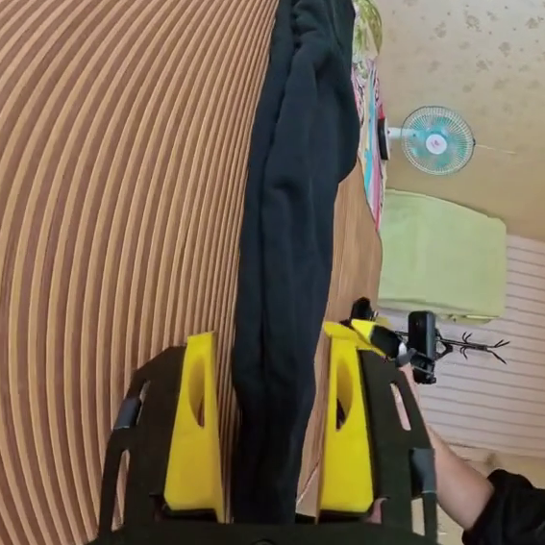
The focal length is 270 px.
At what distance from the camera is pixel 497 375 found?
2.11 m

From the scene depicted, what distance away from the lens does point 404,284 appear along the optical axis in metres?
2.35

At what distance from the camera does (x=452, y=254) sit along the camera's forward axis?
88.77 inches

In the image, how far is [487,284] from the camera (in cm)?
218.9

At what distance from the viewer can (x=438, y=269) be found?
2280 millimetres

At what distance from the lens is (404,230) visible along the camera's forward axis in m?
2.37

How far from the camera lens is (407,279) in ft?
7.69

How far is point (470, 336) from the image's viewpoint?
2.35 m

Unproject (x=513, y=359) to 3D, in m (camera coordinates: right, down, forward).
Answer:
(2.548, 0.736, 2.061)

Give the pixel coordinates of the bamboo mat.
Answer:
(34, 237)

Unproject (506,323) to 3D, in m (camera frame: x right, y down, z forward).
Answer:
(2.462, 0.372, 2.197)
